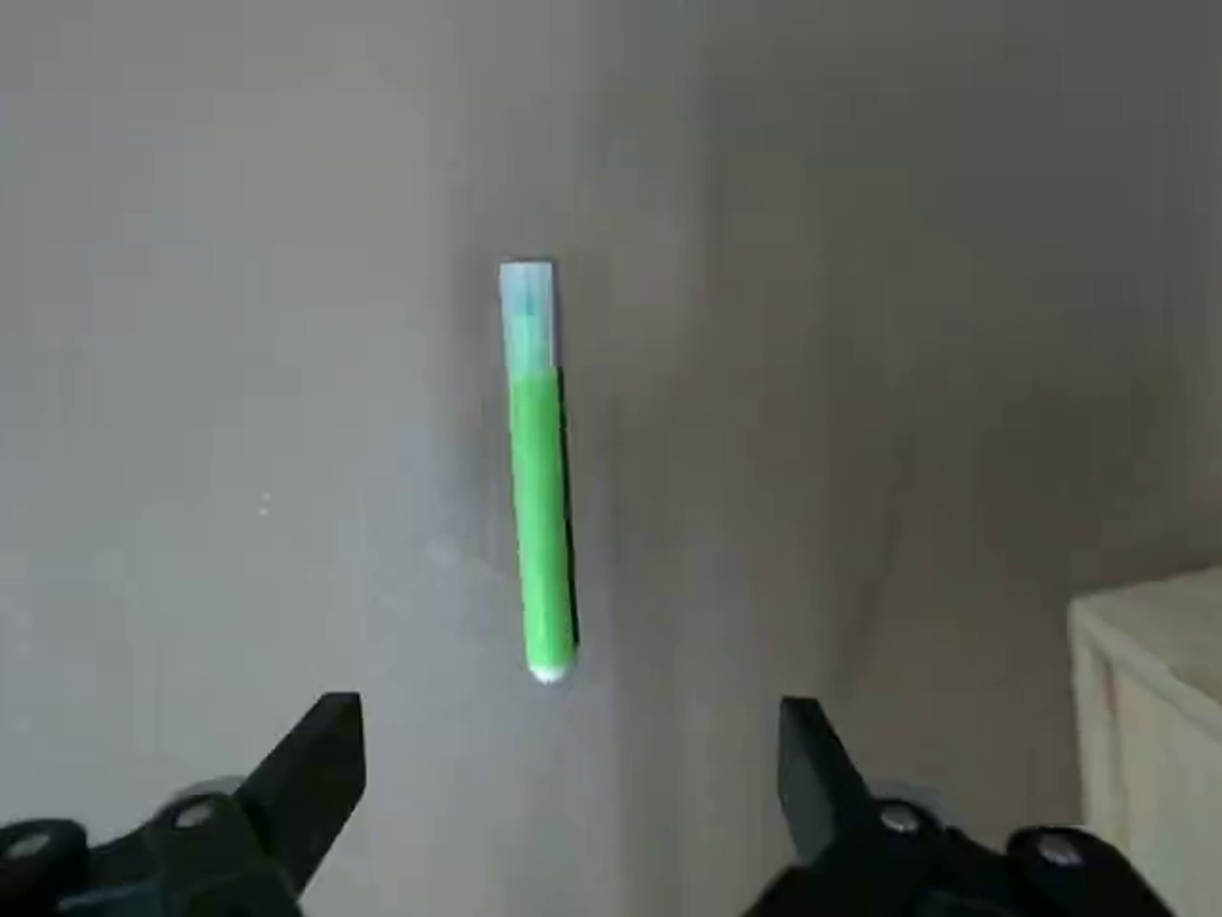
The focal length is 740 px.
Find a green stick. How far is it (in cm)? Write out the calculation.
Location: (527, 281)
Endpoints: (525, 263), (553, 682)
Span in pixels = √((553 - 525)² + (682 - 263)²) = 420 px
Actual span ≈ 13.1 cm
Depth = focal length × actual span / span in pixels = 740 × 13.1 / 420 = 23.1 cm
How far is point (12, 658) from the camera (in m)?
0.258
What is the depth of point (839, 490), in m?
0.237
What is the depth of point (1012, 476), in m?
0.234
